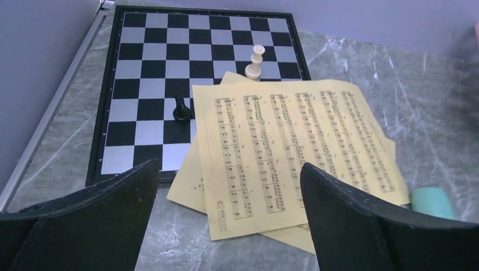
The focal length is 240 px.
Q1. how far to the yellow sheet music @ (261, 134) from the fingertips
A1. 193 mm

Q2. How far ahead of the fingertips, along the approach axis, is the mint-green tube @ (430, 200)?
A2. 56 mm

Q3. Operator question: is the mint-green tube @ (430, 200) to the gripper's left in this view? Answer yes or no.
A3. no

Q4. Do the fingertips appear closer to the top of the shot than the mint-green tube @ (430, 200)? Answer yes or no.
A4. yes

